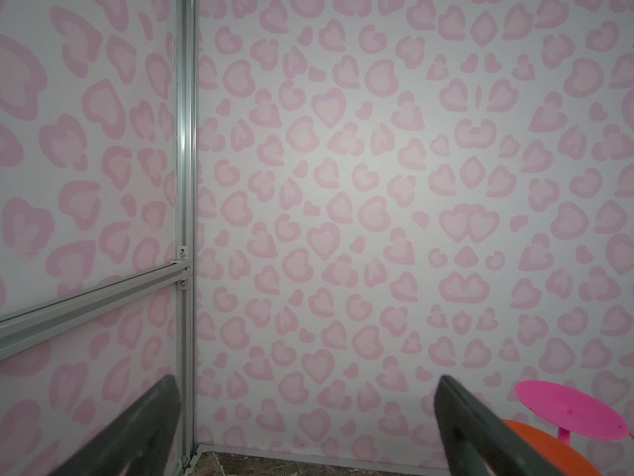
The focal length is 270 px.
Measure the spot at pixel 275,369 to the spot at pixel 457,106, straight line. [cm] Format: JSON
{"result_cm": 66.0}

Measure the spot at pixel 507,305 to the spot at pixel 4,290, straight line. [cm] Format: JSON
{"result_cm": 79.6}

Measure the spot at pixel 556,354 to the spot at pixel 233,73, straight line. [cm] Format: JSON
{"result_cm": 88.1}

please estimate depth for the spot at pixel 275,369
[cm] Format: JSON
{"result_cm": 60.4}

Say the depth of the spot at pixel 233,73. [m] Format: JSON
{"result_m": 0.559}

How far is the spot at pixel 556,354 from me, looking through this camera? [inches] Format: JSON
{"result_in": 23.0}

